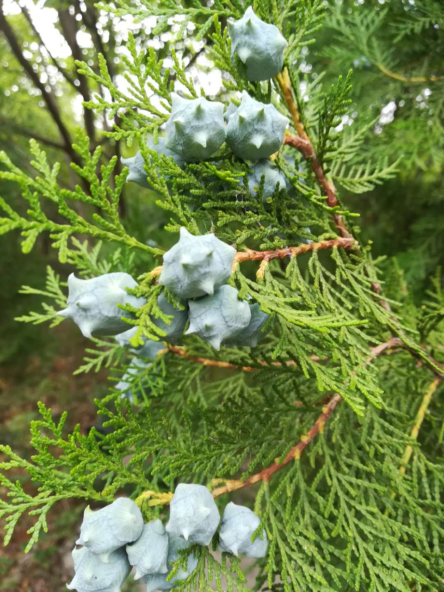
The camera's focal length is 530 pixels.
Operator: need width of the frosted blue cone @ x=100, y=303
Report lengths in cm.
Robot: 1.3 cm.
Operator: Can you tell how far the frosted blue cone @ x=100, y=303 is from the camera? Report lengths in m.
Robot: 0.115 m.
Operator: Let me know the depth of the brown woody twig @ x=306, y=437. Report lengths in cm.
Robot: 15.8 cm.
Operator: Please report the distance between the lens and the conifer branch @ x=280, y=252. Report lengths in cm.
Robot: 13.9 cm.
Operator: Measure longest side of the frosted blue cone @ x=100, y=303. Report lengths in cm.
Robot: 1.9 cm.
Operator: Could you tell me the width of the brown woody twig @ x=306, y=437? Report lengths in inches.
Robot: 0.1 in.
